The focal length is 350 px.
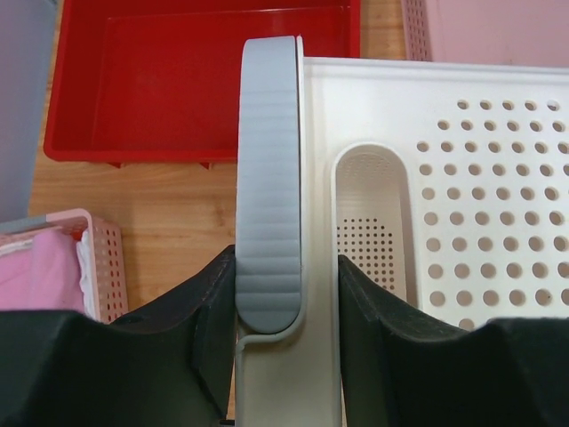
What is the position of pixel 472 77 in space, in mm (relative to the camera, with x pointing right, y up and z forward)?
(87, 66, 164)

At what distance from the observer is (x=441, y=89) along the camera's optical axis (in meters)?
0.161

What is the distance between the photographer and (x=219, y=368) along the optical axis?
0.348 ft

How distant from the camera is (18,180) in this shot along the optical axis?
56.2cm

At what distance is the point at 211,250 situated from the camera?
1.682 feet

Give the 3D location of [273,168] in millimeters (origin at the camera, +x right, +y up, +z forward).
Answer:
(-6, 19, 136)

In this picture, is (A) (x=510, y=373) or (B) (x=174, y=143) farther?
(B) (x=174, y=143)

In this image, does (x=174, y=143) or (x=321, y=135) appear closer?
(x=321, y=135)

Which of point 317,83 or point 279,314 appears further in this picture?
point 317,83

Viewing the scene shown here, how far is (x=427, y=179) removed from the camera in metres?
0.155

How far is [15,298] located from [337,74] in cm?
54.1

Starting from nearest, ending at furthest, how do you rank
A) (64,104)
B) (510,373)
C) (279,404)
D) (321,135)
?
(510,373) → (279,404) → (321,135) → (64,104)

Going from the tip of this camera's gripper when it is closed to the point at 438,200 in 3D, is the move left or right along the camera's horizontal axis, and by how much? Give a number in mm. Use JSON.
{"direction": "right", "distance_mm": 67}

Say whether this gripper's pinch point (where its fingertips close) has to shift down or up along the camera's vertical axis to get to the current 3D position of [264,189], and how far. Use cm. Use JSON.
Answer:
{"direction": "up", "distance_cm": 2.9}

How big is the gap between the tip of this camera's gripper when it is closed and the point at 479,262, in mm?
85

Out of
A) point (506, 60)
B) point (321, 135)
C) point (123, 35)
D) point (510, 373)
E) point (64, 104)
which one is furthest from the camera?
point (123, 35)

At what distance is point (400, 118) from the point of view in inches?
6.15

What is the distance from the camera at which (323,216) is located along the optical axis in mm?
139

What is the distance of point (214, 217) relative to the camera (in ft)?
1.705

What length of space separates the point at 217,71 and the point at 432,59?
321 millimetres

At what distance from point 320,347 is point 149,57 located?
23.38 inches

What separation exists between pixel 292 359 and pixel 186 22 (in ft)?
1.995

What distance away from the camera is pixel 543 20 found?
16.74 inches

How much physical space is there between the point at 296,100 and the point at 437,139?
6.7cm

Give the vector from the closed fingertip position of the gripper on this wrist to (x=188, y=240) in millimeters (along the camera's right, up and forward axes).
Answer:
(-152, -17, 370)

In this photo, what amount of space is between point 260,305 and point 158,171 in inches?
18.53

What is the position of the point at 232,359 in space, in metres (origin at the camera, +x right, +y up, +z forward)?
(-0.020, -0.050, 0.120)
